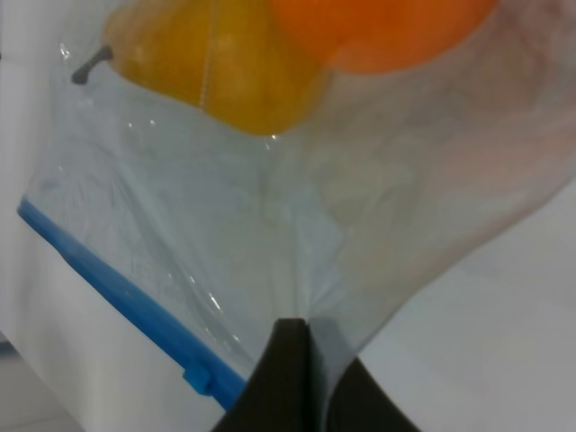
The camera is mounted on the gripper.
Operator: For this image, determine the depth of the spot at column 221, row 225. In cm, please. Leave out the unit.
Robot: 27.8
Operator: Is the spot at column 543, row 45 or is the spot at column 183, row 220 the farther one from the camera?
Robot: spot at column 183, row 220
Operator: Which one's nearer, the spot at column 192, row 200 or the spot at column 478, row 418?
Robot: spot at column 478, row 418
Operator: Find the distance between the spot at column 223, row 361 and the camera. In cm, please. Leave out the unit.
Robot: 28.3
Operator: How far does the spot at column 491, row 207 lie from the point of view of this shot in cm? Leave out the unit.
Robot: 19.0
Operator: Based on this photo, what's the distance between the spot at column 543, row 45 and the spot at column 223, row 361 in cm? Leave out the unit.
Robot: 20.4
